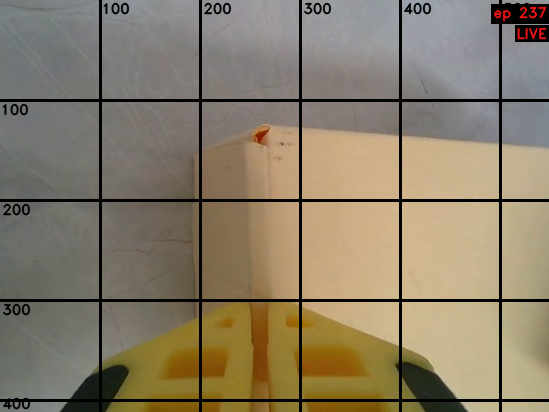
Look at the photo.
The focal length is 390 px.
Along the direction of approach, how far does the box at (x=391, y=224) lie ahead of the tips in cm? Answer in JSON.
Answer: {"answer_cm": 3.5}
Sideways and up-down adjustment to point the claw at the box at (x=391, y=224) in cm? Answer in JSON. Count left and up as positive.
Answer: {"left_cm": -4.2, "up_cm": 0.5}
